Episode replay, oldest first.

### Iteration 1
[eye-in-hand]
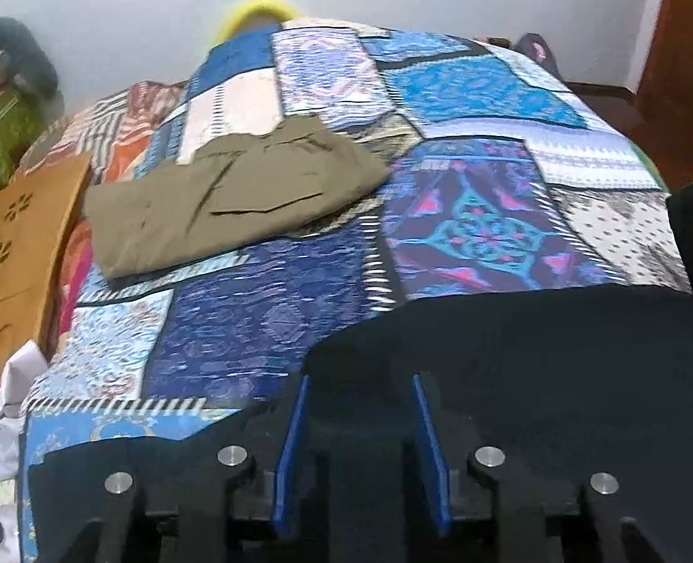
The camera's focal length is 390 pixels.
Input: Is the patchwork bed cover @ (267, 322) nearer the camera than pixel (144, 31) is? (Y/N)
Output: Y
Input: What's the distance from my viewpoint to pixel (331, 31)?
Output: 65.2 centimeters
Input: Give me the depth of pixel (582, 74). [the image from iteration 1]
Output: 165.7 centimeters
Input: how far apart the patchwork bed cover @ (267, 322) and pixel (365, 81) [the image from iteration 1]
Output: 45.9 centimeters

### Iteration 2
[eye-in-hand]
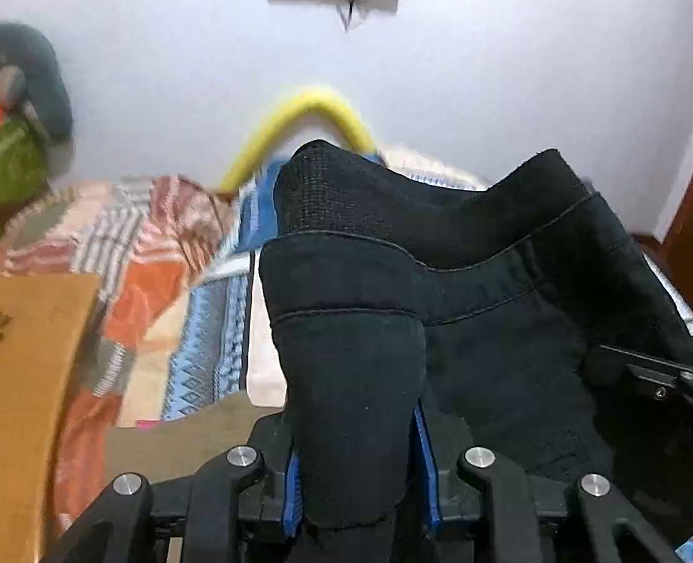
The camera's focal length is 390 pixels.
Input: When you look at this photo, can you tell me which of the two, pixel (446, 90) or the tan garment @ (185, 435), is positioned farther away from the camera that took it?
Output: pixel (446, 90)
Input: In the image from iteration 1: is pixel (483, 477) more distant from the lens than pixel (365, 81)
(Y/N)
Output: N
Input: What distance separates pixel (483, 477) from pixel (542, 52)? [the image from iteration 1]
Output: 187.6 centimeters
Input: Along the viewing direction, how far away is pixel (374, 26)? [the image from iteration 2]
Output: 103.7 centimeters
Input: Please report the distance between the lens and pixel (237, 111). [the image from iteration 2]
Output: 115.0 centimeters
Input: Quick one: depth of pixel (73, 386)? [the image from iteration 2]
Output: 34.3 centimeters
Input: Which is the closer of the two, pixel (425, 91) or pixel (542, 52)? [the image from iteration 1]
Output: pixel (425, 91)
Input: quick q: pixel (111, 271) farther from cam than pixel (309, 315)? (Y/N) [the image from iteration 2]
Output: Y
